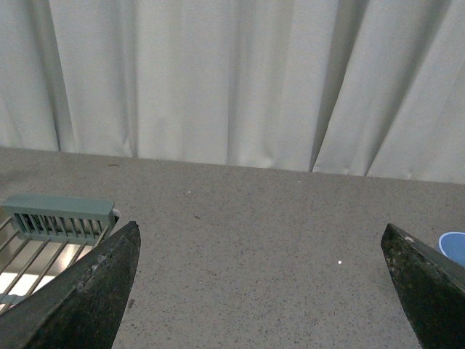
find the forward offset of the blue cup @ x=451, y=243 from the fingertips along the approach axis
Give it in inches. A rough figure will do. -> Around 7 in.
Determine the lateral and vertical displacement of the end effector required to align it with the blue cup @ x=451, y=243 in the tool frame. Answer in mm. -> Right 259 mm, down 178 mm.
